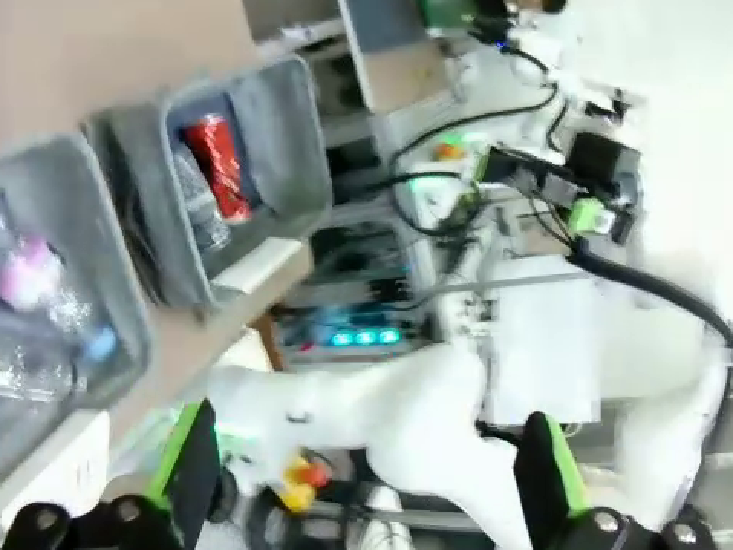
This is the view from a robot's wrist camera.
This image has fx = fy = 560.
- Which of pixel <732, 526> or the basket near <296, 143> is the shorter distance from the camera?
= basket near <296, 143>
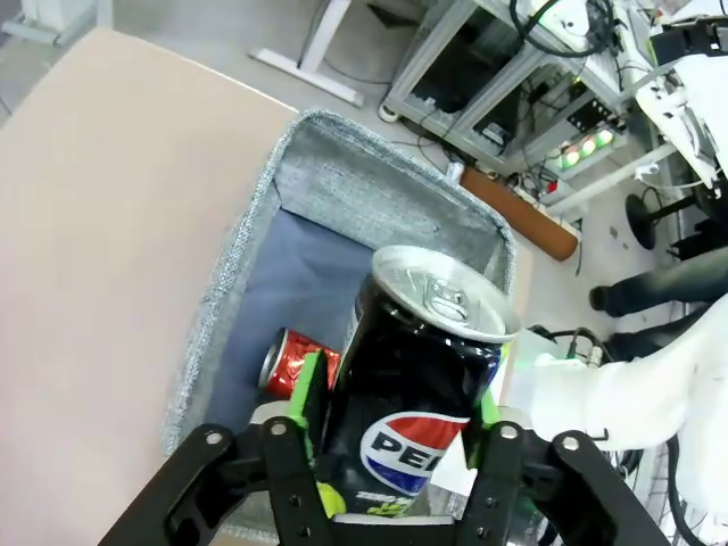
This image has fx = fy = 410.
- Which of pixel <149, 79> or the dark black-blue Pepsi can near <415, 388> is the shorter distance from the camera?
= dark black-blue Pepsi can near <415, 388>
